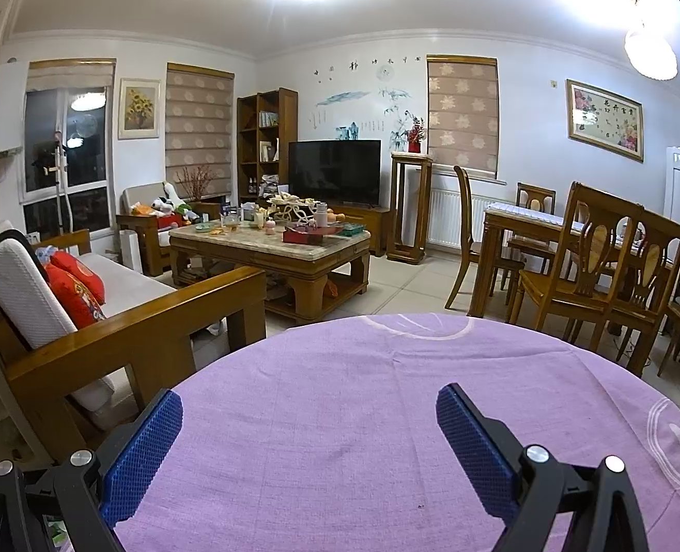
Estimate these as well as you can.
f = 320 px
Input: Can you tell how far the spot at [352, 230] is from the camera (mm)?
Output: About 2176 millimetres from the camera.
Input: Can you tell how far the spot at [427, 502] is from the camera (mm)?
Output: About 170 millimetres from the camera.
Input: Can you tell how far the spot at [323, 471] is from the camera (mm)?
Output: About 197 millimetres from the camera.
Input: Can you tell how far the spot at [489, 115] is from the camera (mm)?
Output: About 2873 millimetres from the camera.
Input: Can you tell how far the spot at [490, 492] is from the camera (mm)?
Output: About 67 millimetres from the camera.
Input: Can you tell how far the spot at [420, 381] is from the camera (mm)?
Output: About 298 millimetres from the camera.
